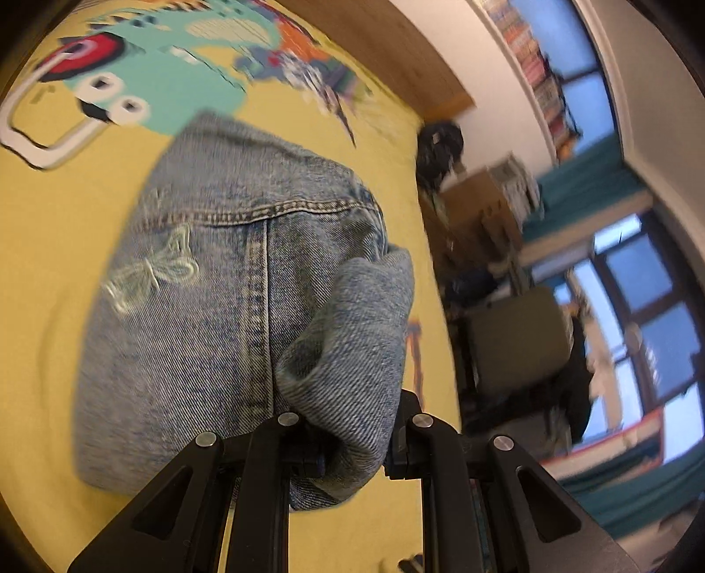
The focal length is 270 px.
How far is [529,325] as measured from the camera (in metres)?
0.921

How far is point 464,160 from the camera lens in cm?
152.9

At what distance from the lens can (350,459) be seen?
0.068 meters

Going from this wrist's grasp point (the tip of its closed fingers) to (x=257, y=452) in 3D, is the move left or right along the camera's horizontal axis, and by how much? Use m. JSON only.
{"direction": "left", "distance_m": 0.025}

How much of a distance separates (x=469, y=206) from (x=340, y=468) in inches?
68.40

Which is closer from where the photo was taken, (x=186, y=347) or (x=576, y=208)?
(x=186, y=347)

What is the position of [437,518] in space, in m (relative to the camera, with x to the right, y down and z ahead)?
(0.018, 0.047, 0.040)

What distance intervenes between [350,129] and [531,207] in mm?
1400

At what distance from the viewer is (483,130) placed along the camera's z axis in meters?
1.321

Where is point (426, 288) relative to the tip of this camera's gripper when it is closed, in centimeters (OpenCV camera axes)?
(19.1, -5.4, 56.6)

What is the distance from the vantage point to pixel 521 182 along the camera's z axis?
1333mm

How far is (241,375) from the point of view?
14.7cm

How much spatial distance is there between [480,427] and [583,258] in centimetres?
151.4

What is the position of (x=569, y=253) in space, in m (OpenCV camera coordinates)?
(1.558, -0.302, 1.482)

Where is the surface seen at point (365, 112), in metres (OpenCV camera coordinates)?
(0.046, -0.733, 0.906)

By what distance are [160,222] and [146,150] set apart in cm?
15.4

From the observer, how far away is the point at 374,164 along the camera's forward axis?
0.775 metres

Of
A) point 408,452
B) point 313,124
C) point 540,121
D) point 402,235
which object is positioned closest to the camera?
point 408,452

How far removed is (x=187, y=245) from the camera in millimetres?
181

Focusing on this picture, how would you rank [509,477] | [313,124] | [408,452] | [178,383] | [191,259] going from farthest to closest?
[313,124], [191,259], [178,383], [408,452], [509,477]

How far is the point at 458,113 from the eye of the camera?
1.217 meters

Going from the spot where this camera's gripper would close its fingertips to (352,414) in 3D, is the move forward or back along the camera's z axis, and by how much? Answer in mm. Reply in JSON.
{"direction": "back", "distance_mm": 62}

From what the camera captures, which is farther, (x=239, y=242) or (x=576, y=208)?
(x=576, y=208)

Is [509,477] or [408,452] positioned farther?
[408,452]

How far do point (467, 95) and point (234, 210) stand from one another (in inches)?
61.99

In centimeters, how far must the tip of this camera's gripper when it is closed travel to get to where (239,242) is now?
13.4

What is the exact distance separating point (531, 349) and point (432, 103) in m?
1.343
